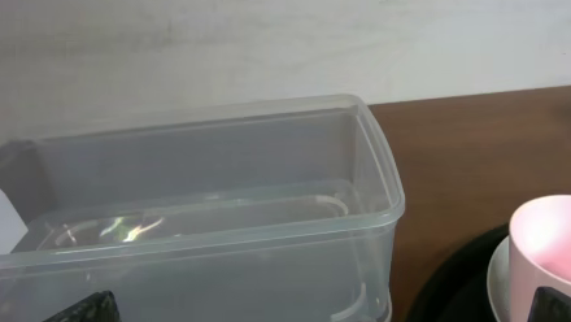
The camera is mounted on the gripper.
How far is point (569, 55) from me, looking through this camera?
Answer:
Roughly 588 millimeters.
Verify: point (498, 226) has smaller depth from the camera than point (310, 42).
Answer:
yes
How much distance separates the camera from point (40, 246)?
Answer:
It's roughly 395 millimeters from the lens.
Point (458, 291) and point (338, 266): which is further from the camera?
Answer:
It would be point (458, 291).
Camera distance of point (497, 122)?
Answer:
Approximately 532 millimeters.
Tell me the distance between point (338, 266) and point (458, 291).
Answer:
About 114 millimeters apart.
